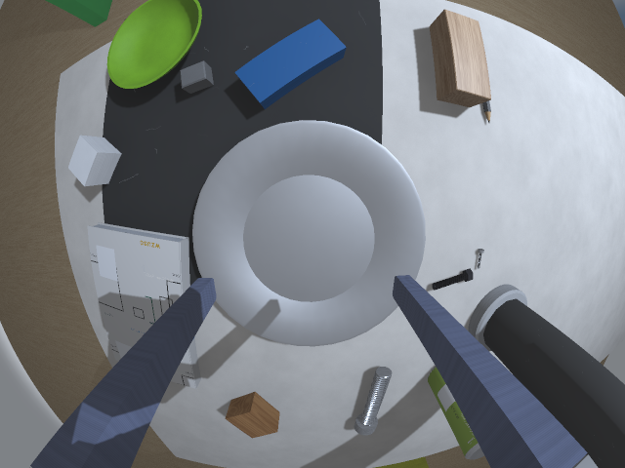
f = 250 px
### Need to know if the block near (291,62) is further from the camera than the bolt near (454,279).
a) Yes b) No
b

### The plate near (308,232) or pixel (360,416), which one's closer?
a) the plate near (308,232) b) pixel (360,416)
a

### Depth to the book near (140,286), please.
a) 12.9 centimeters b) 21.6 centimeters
b

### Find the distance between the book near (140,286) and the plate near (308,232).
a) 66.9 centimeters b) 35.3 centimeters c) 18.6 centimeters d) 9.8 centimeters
c

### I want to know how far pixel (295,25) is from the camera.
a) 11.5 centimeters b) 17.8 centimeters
b

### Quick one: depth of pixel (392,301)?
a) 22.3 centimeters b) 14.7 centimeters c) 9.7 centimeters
a

